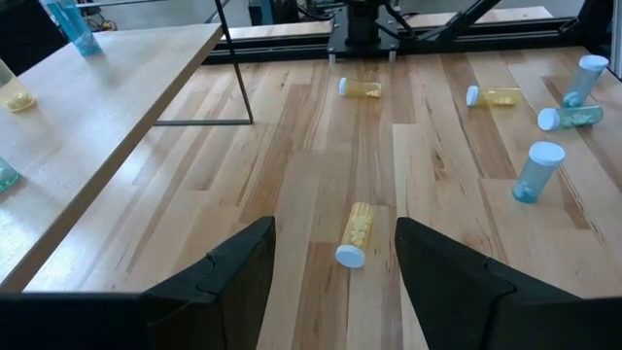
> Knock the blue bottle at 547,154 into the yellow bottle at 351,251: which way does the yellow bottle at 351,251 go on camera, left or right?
left
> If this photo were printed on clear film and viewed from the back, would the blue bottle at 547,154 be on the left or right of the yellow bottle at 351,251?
left
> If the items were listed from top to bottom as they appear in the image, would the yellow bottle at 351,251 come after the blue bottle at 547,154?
yes
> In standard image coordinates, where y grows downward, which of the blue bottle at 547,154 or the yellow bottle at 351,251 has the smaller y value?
the blue bottle
